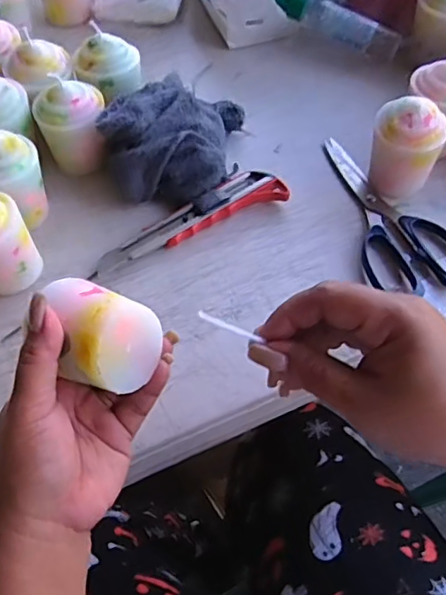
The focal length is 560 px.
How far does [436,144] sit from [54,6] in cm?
40.9

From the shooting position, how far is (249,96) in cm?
59.6

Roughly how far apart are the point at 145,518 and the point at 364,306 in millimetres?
534

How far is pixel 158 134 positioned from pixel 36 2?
0.275 m

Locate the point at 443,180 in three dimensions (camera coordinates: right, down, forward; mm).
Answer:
(193, -99, 518)

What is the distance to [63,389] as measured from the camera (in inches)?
12.56

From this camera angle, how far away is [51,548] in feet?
0.905

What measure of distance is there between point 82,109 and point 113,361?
0.891 ft

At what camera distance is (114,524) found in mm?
580

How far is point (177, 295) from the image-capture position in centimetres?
44.4

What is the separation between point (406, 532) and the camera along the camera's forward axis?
46.7 cm

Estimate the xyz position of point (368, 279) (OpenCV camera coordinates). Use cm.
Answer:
(11.4, -1.1, 45.2)

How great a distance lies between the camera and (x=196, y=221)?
0.473 meters

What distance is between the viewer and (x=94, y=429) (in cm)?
31.8

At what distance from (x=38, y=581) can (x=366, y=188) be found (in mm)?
401

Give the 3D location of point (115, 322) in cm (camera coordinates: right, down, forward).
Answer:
(-5.5, 1.4, 28.6)

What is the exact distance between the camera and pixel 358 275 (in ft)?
1.491

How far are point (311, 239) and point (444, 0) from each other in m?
0.260
